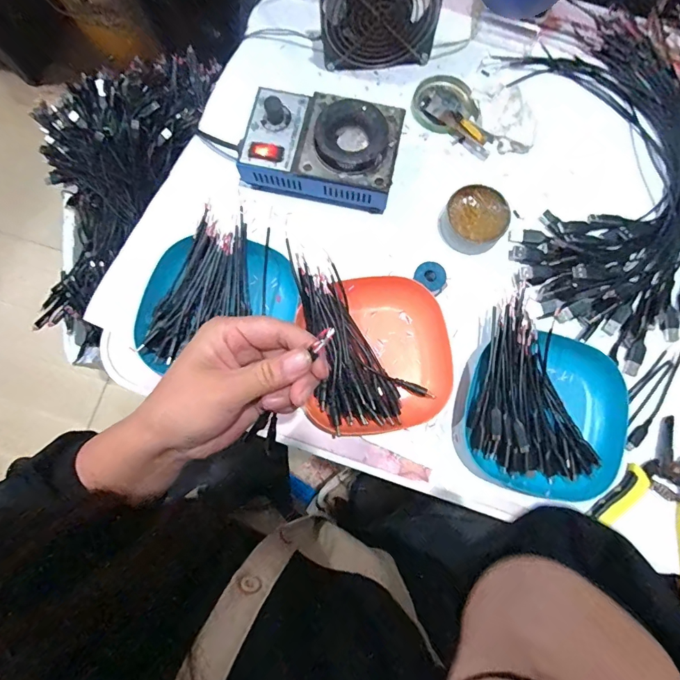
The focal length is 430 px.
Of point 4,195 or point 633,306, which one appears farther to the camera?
point 4,195

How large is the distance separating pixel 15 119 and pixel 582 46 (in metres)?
1.261

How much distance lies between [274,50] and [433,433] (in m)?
0.450

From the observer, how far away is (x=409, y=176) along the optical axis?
44.7 centimetres

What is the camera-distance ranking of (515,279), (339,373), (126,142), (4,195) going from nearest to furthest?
1. (339,373)
2. (515,279)
3. (126,142)
4. (4,195)

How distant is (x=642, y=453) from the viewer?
0.383 meters

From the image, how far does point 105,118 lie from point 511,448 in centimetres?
76.4

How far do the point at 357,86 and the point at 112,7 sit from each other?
0.871m

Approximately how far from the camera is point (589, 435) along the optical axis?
0.374m

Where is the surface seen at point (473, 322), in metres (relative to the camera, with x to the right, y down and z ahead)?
(0.132, -0.018, 0.415)

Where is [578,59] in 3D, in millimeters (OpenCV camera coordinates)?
(270, -318, 466)

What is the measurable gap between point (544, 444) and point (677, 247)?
24.4 cm

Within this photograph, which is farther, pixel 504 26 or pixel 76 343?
pixel 76 343

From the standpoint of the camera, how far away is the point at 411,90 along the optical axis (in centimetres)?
47.0

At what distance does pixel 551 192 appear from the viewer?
1.452 feet

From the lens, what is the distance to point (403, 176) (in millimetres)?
446

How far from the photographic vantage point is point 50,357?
720 mm

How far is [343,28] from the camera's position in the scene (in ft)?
1.408

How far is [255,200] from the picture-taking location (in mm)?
449

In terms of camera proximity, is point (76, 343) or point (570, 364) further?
point (76, 343)

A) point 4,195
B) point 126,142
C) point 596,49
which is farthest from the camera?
point 4,195

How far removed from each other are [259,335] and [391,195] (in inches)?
9.93

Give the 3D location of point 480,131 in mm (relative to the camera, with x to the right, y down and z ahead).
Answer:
(146, -218, 434)
